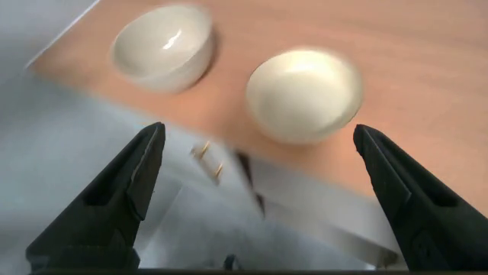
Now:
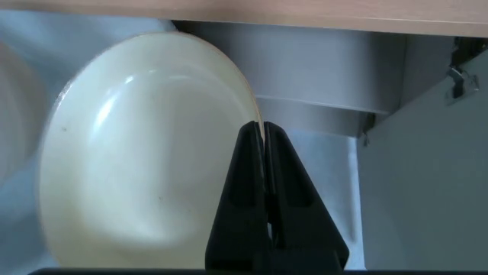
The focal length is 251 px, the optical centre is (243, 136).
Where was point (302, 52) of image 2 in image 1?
hidden
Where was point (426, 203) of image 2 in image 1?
out of view
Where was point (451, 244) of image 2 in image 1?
out of view
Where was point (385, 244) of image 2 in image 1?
out of view
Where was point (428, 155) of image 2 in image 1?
out of view
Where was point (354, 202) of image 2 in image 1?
out of view
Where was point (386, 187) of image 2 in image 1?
out of view
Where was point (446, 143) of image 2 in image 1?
out of view
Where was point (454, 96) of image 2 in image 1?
out of view
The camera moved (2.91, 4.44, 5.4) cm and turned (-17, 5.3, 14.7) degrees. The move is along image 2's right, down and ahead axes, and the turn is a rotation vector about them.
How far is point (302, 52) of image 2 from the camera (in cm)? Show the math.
Match in image 1: hidden, so can't triangulate
Depth: about 58.5 cm
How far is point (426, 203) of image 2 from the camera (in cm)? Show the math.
Match in image 1: out of view, so can't triangulate
Depth: about 37.7 cm
